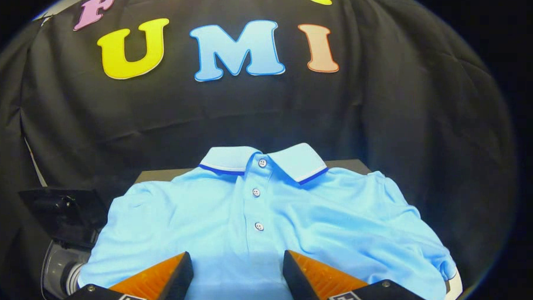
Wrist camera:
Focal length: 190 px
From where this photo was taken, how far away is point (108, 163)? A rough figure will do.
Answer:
about 63 cm
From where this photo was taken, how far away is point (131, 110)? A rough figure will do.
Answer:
about 61 cm
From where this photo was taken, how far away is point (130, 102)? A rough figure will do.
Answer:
about 60 cm
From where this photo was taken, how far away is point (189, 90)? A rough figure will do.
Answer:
about 67 cm
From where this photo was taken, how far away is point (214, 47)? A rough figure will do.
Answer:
about 64 cm
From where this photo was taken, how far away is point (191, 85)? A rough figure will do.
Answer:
about 66 cm
